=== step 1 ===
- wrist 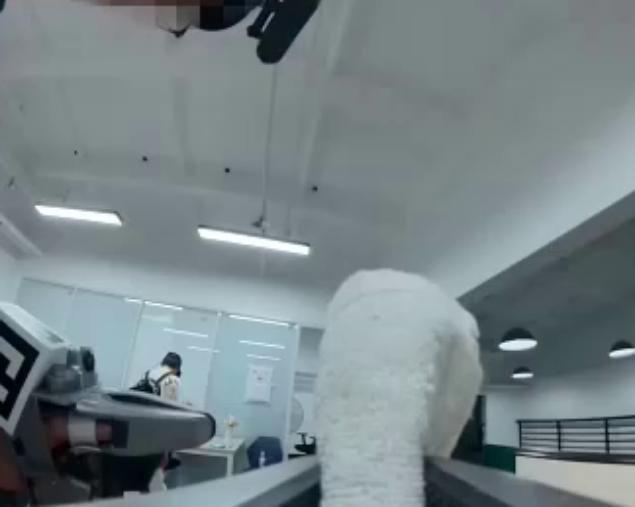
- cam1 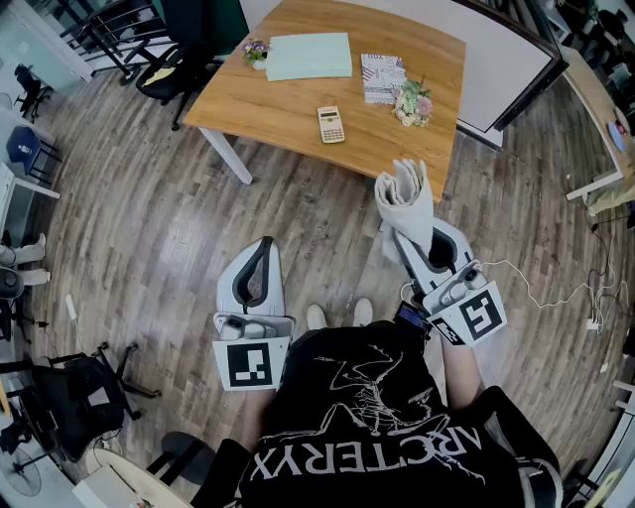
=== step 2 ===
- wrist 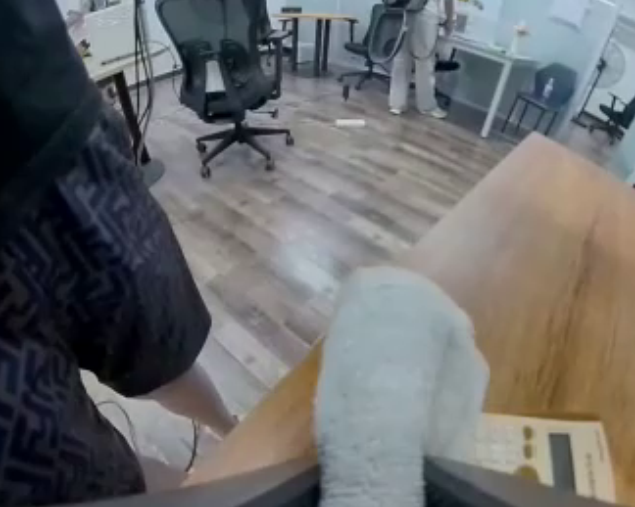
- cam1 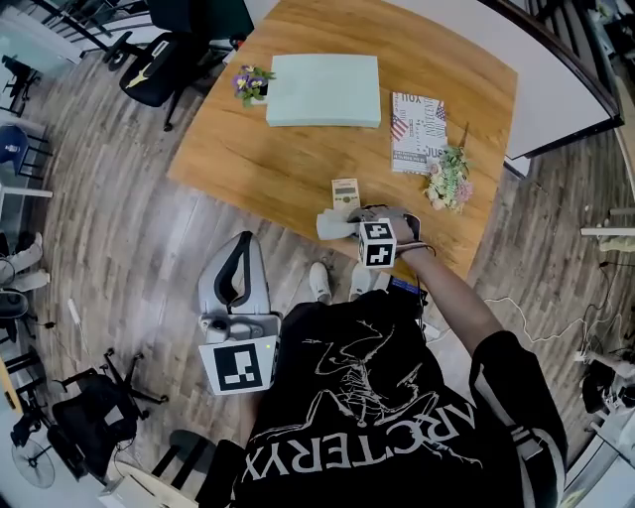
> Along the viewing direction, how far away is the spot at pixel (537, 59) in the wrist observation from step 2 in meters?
2.30 m
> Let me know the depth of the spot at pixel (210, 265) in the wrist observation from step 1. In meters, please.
4.32 m
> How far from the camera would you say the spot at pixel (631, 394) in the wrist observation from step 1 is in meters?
3.26 m
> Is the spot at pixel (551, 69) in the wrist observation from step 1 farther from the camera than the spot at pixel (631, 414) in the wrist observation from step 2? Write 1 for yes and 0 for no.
1
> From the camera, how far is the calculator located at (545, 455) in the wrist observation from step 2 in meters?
0.10 m
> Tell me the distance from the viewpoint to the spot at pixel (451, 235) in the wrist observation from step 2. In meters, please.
0.24 m
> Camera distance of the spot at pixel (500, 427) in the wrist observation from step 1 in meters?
6.16 m
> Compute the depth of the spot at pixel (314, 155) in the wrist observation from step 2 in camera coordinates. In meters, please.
1.97 m
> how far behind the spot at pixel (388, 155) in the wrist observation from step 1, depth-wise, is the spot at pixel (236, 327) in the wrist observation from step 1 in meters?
0.86 m
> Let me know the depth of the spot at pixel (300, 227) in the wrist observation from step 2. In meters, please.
1.46 m
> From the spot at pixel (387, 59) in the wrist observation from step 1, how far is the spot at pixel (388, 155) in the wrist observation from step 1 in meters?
1.01 m
